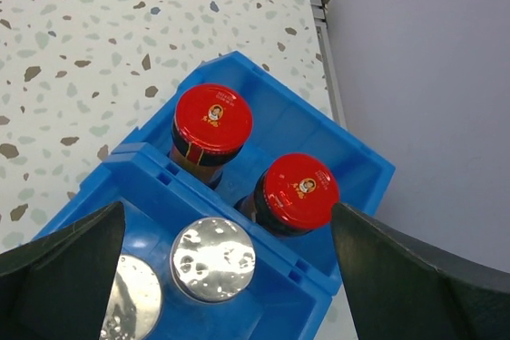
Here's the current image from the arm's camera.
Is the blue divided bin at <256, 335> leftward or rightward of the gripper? right
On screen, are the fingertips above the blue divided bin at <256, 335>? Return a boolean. true
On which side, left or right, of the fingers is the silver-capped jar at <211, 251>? left
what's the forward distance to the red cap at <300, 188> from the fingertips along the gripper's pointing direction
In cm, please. 9.3 cm
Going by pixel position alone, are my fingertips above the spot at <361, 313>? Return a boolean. true
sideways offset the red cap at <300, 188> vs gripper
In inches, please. 2.3 in to the right
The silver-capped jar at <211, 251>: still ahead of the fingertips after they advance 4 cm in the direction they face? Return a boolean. false
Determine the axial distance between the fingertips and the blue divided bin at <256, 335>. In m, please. 0.017 m
